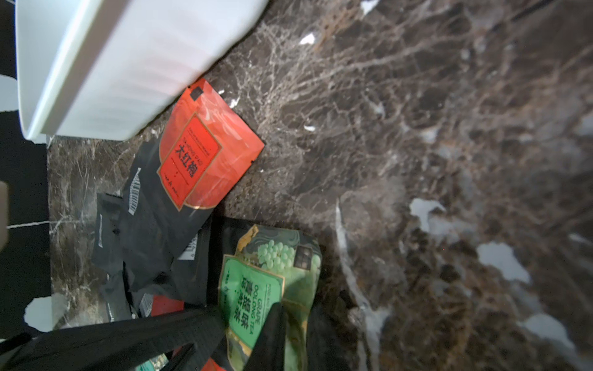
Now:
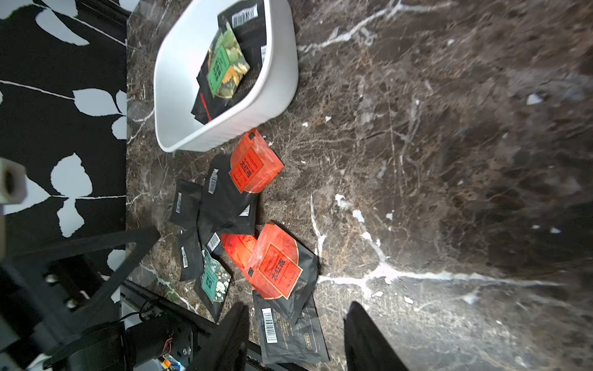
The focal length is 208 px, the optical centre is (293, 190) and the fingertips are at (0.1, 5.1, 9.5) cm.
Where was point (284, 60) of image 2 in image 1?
out of view
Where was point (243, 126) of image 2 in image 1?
[169, 65]
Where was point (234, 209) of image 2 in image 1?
[168, 246]
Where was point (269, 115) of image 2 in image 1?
[218, 30]
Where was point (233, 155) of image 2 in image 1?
[164, 138]
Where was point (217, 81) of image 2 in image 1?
out of view
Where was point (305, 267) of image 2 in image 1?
out of view
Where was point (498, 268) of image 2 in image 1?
out of view
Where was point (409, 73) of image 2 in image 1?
out of view
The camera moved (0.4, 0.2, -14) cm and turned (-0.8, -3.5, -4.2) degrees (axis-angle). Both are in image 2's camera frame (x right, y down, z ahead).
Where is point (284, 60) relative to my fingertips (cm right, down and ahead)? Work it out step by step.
Same point in image 1: out of view, so can't triangulate
Depth ≈ 20.7 cm
Right of the camera ≈ -0.8 cm
Down from the camera ≈ -12.1 cm
From the fingertips = (right, down, depth) - fingertips = (-0.8, -12.1, 20.7) - (0.1, 5.1, 9.5) = (-0.9, -17.2, 11.2) cm
Between the fingers? no
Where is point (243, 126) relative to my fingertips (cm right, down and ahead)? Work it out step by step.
Same point in image 1: (169, 65)
Lens distortion: small
Corrected for the turn = (169, 65) rotated by (0.8, 3.5, 4.2) degrees = (194, 57)
Disparity in y = 57 - 126 = -69 px
Pixels from centre = 57 - 190 = -133 px
Depth = (focal length · move down - pixels from centre · move ahead) / disparity = (208 · 0.2 - (-133) · (-14)) / (-69) = (41.6 - 1862) / (-69) = -1820.4 / (-69) = 26.4 cm
Right of the camera ≈ -6.3 cm
Down from the camera ≈ -7.5 cm
From the fingertips = (right, down, depth) - fingertips = (-6.3, -7.5, 26.4) - (0.1, 5.1, 9.5) = (-6.4, -12.6, 16.9) cm
Between the fingers? no
